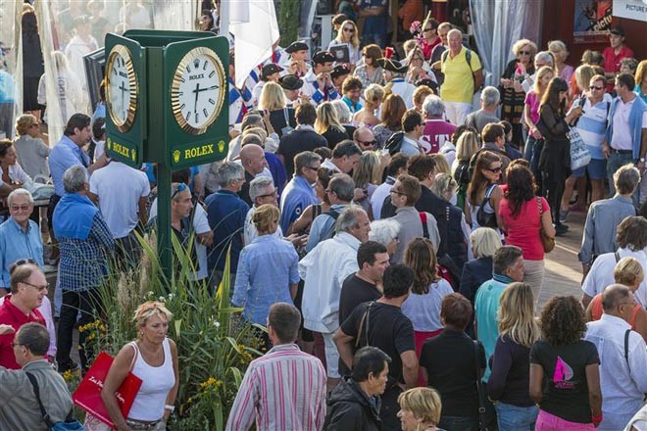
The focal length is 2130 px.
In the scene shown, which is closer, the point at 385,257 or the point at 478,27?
the point at 385,257

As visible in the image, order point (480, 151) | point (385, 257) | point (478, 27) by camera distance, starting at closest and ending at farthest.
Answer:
point (385, 257) → point (480, 151) → point (478, 27)

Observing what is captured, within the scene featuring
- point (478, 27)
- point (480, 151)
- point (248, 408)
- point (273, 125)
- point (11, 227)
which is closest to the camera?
point (248, 408)

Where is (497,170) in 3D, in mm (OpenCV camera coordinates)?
(1532, -393, 18754)

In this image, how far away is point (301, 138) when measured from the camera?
20917 mm

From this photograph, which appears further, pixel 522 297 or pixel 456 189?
pixel 456 189

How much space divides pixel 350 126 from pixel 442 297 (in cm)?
791

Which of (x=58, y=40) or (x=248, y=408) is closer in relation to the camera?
(x=248, y=408)

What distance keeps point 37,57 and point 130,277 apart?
18742mm

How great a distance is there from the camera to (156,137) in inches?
506

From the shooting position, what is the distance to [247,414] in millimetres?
11482

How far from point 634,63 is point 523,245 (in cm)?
1165

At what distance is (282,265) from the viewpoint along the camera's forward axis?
15.5 meters

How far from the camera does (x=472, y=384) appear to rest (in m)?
12.9

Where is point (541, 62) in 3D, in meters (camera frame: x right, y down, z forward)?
(2.80, -1.97, 27.30)

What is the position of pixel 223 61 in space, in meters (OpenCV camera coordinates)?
(-0.63, -0.97, 13.39)

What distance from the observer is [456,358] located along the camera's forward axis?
1279cm

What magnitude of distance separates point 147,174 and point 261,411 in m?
8.01

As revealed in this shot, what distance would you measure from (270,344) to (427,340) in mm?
3527

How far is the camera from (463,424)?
12895 mm

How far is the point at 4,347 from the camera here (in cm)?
1305

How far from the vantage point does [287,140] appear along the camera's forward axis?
2108 cm

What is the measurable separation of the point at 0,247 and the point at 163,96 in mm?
4059
